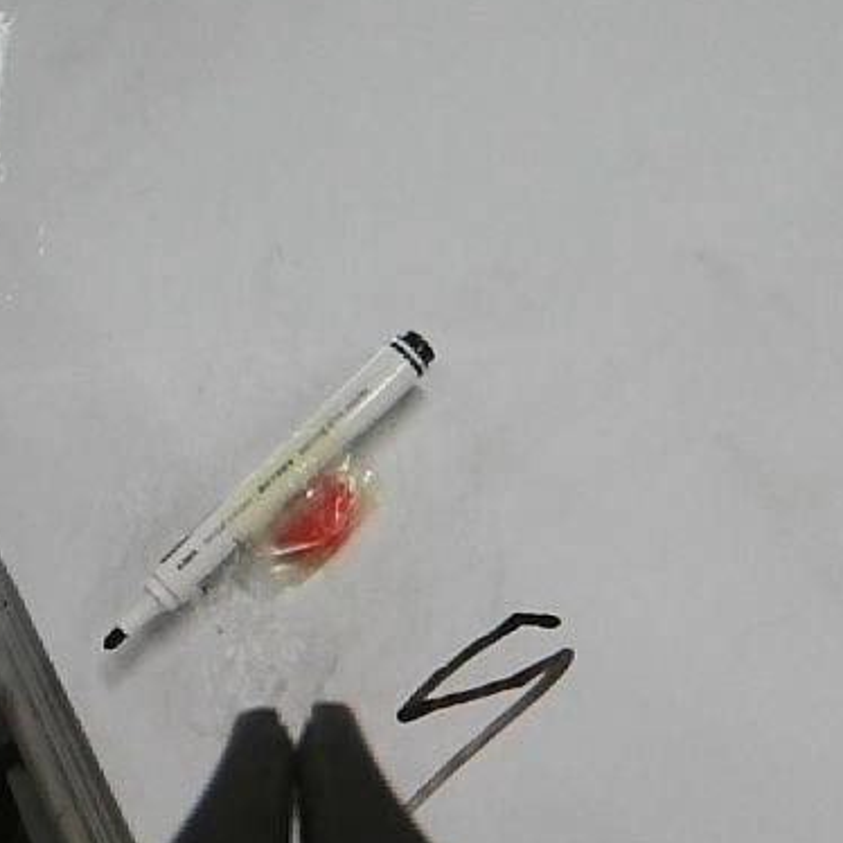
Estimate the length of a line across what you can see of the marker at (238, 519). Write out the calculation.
Physical span ≈ 14.2 cm
Endpoints: (107, 647), (424, 339)
Span in the image = √((424 - 107)² + (647 - 339)²) = 442 px
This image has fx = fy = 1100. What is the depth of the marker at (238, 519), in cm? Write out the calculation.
Depth = focal length · physical span / span in the image = 1100 · 14.2 / 442 = 35.3 cm
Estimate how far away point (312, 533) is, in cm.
34.4
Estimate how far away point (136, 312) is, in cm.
44.2
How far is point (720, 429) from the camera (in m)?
0.313
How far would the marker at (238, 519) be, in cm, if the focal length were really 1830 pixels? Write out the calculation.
Depth = focal length · physical span / span in the image = 1830 · 14.2 / 442 = 58.8 cm
